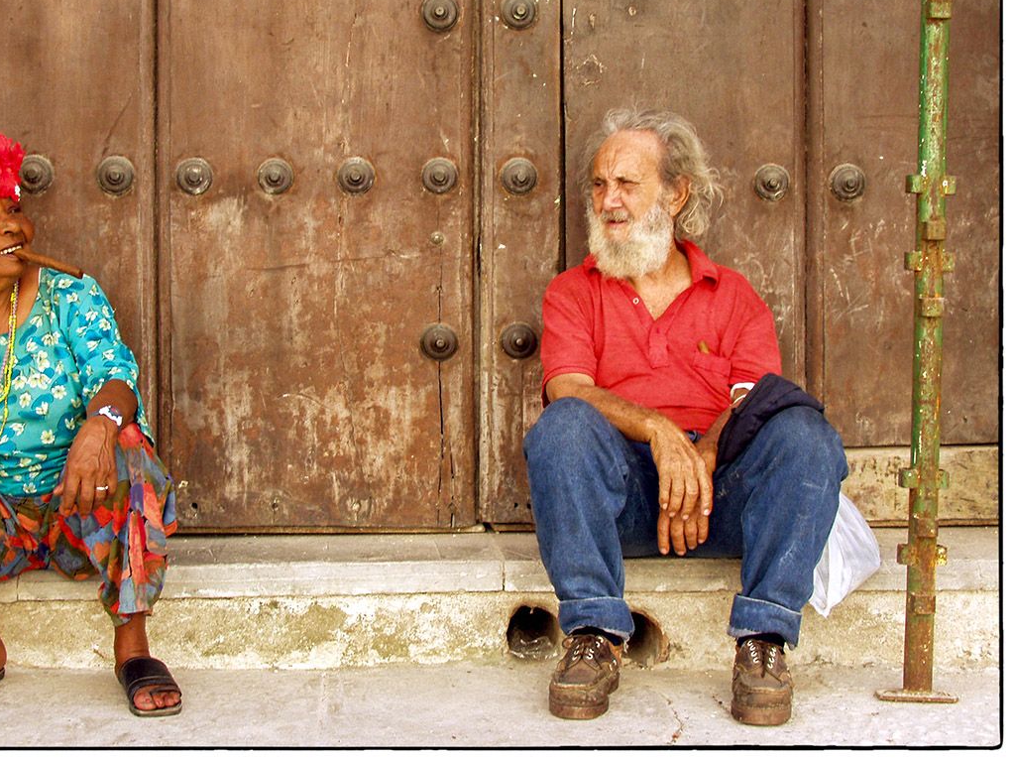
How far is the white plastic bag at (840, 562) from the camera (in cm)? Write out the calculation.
Endpoints: (854, 504), (818, 614)
Real size ≈ 23.8 cm
Size in pixels = √((854 − 818)² + (614 − 504)²) = 116 px
Focal length ≈ 1300 px
Depth = focal length × real size ÷ size in pixels = 1300 × 23.8 ÷ 116 = 266.7 cm
